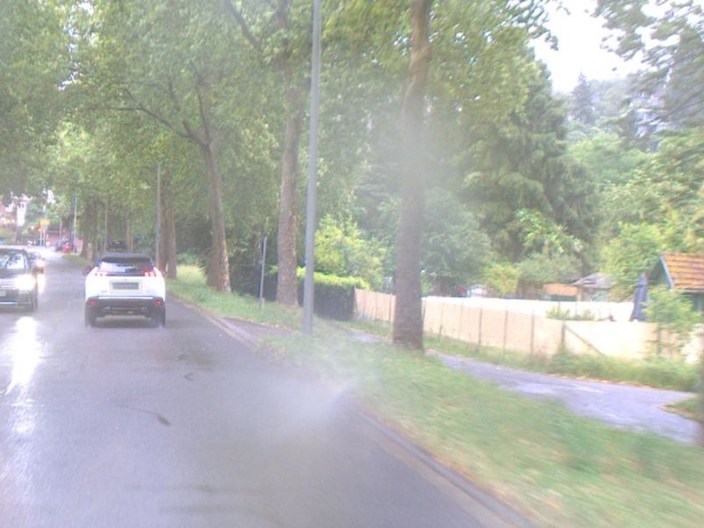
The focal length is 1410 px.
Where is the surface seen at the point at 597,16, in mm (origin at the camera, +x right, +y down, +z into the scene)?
(4619, -4491, 27508)

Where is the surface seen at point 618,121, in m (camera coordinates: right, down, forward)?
(4.22, -2.17, 23.22)

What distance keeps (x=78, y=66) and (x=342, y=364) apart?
33.3 m

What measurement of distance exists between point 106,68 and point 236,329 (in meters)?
21.7

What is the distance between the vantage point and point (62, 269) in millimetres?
29183

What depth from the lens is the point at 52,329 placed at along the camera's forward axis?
2862cm

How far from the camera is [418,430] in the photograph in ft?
40.2

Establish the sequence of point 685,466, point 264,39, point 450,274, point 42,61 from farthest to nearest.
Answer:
point 450,274 → point 42,61 → point 264,39 → point 685,466

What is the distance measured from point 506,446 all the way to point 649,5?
15.5m

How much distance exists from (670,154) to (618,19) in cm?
611

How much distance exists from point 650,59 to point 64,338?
11211 millimetres

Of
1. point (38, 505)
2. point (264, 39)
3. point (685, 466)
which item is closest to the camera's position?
point (38, 505)

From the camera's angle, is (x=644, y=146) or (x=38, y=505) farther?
(x=644, y=146)

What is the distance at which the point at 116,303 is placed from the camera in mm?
29297

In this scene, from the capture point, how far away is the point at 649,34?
23.1 m

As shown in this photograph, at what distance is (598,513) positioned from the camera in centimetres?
821

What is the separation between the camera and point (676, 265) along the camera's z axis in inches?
2148

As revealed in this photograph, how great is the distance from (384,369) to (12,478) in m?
8.52

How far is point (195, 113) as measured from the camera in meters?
52.1

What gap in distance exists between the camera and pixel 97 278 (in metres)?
29.5

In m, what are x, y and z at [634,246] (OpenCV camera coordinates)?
(11.52, -0.68, 59.91)

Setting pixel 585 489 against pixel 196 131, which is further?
pixel 196 131

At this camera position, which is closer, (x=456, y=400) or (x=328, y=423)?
(x=328, y=423)
